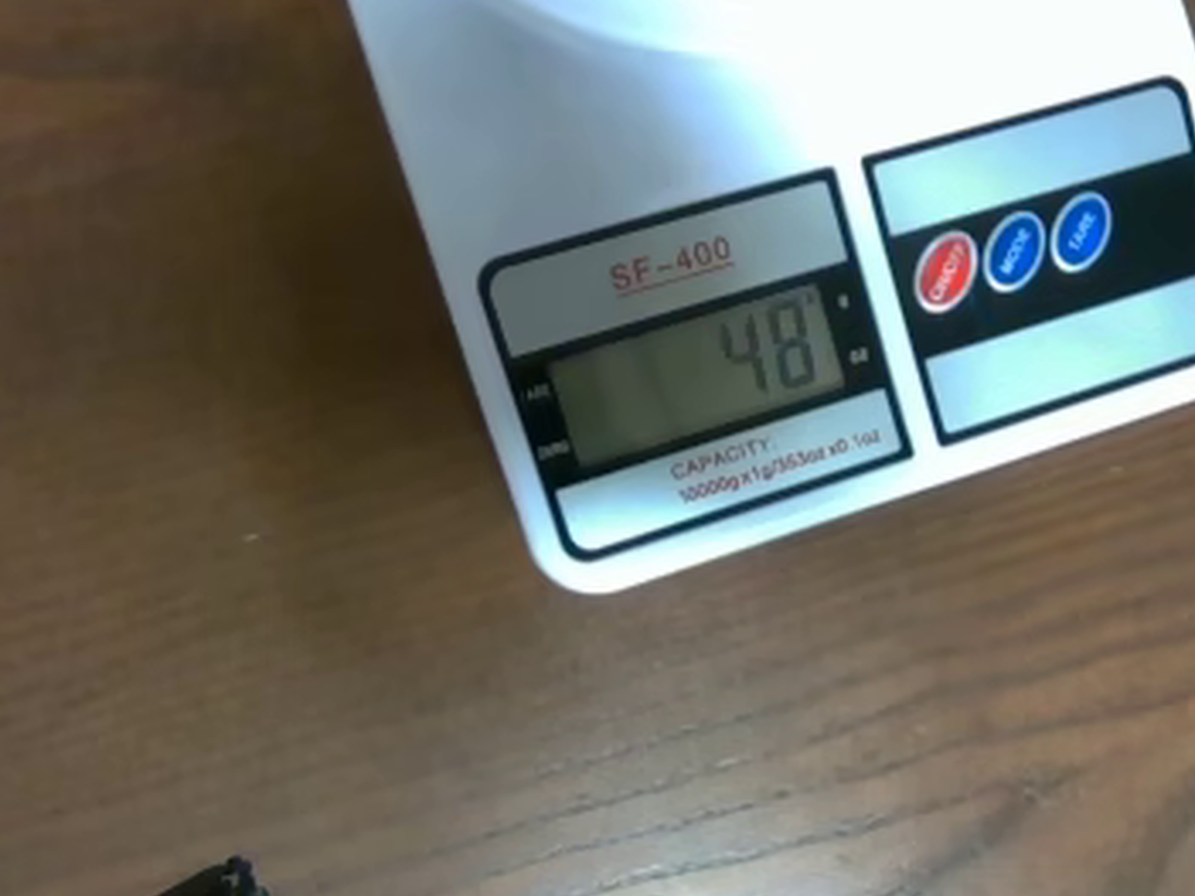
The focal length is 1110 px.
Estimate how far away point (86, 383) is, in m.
0.200
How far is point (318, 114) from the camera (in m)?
0.208
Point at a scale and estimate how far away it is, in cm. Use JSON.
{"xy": [825, 182], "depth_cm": 20.3}
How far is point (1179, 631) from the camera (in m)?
0.235
